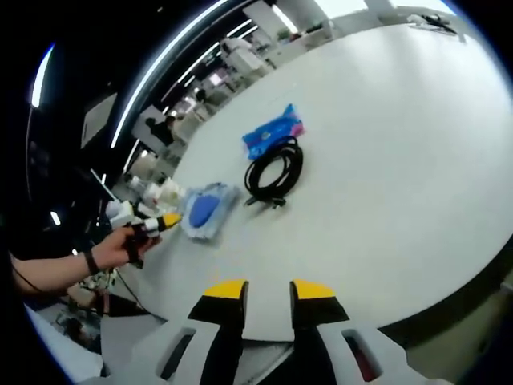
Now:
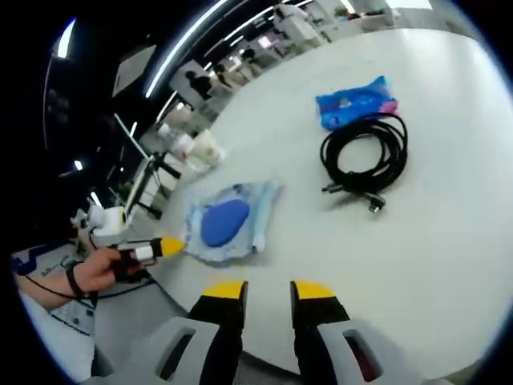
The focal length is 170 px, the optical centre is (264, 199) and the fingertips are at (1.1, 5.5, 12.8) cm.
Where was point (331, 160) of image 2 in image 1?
[253, 181]
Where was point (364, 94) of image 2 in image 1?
[280, 122]
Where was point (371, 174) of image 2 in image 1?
[275, 185]
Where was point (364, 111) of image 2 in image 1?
[275, 138]
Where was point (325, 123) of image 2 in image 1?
[251, 156]
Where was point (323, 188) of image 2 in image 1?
[244, 203]
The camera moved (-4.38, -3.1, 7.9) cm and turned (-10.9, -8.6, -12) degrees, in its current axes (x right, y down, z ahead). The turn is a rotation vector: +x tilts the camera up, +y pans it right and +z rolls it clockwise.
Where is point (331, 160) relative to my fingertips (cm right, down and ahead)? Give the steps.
Match in image 1: (253, 181)
Lens distortion: too large to triangulate
Depth by eye ≈ 17.8 cm
Right of the camera ≈ 7.6 cm
Down from the camera ≈ -4.5 cm
Offset = (right, down, depth) − fingertips = (7.6, -4.5, 17.8) − (1.1, 5.5, 12.8) = (6.5, -10.0, 5.0) cm
Between the fingers? no
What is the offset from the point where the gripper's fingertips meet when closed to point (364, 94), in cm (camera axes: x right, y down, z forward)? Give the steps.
Match in image 1: (280, 122)
Lens distortion: too large to triangulate
Depth by eye ≈ 19.0 cm
Right of the camera ≈ 15.3 cm
Down from the camera ≈ -16.2 cm
Offset = (right, down, depth) − fingertips = (15.3, -16.2, 19.0) − (1.1, 5.5, 12.8) = (14.2, -21.7, 6.2) cm
Between the fingers? no
